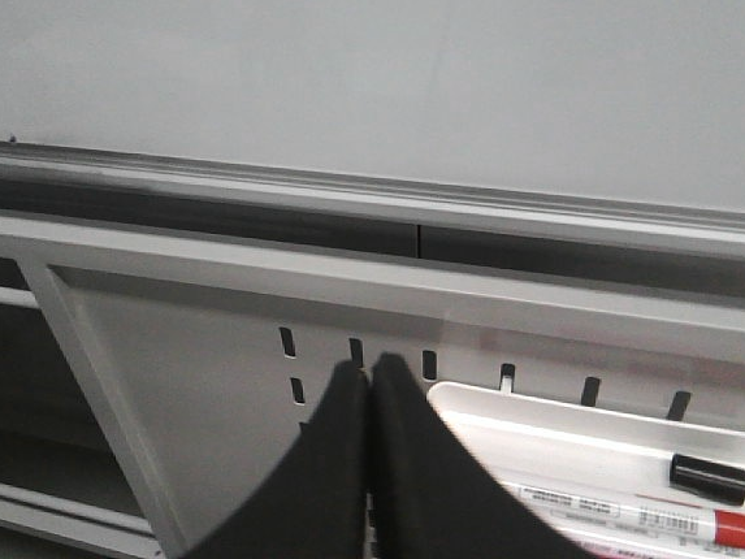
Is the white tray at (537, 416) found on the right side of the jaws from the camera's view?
Yes.
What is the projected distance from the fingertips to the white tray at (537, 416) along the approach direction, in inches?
6.9in forward.
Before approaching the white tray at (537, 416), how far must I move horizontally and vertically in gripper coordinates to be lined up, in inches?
3.4in right, then 5.2in down.
